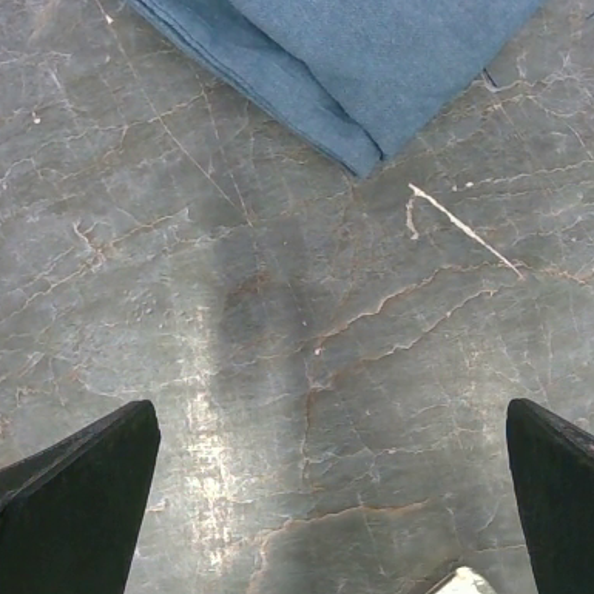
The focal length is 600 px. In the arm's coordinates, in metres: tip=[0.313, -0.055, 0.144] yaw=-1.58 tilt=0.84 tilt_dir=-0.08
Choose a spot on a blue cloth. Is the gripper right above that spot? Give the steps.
Blue cloth: at (351, 51)
Spot straight below the gripper: (311, 362)
Error right in the picture: about 0.016 m
Error up in the picture: about 0.126 m
Picture right, in the arm's axes = (cos(yaw), sin(yaw)) = (cos(-1.58), sin(-1.58)) = (-0.009, -1.000)
Picture up, in the arm's axes = (-sin(yaw), cos(yaw)) = (1.000, -0.009)
Move = error right * picture right + error up * picture up = 0.016 * (-0.009, -1.000) + 0.126 * (1.000, -0.009) = (0.126, -0.017) m
Goal = tip + move = (0.313, -0.055) + (0.126, -0.017) = (0.439, -0.072) m
Distance to move = sqrt(0.126^2 + (-0.017)^2) = 0.127 m
Lined up (within 0.02 m)? 0.127 >= 0.02, so no
